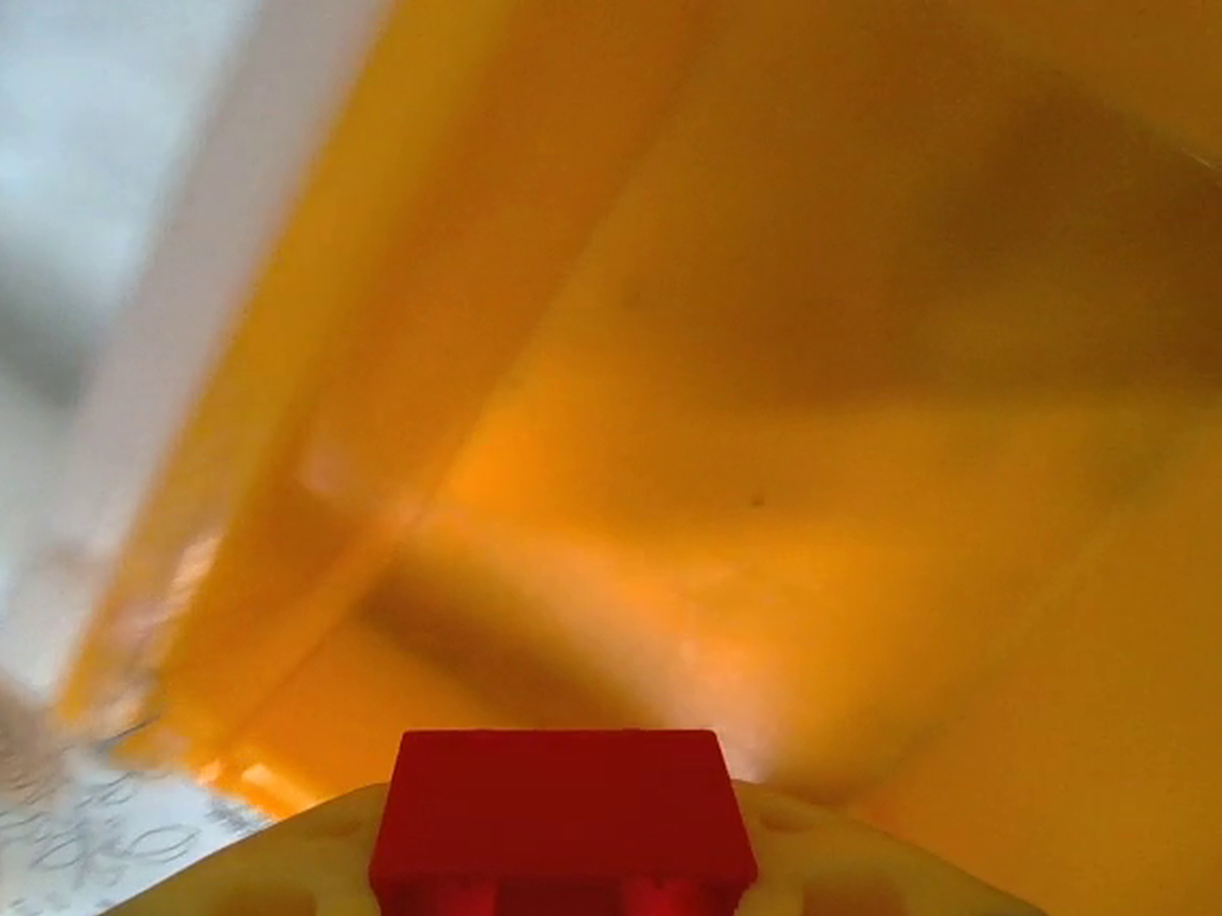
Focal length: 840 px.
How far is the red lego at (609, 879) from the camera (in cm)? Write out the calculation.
Actual size ≈ 3.2 cm
Edges: (371, 879), (754, 879)
Apparent size = 754 - 371 = 383 px
Distance = focal length * actual size / apparent size = 840 * 3.2 / 383 = 7.0 cm
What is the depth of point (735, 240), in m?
0.136
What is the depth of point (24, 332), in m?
0.172
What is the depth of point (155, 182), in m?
0.157
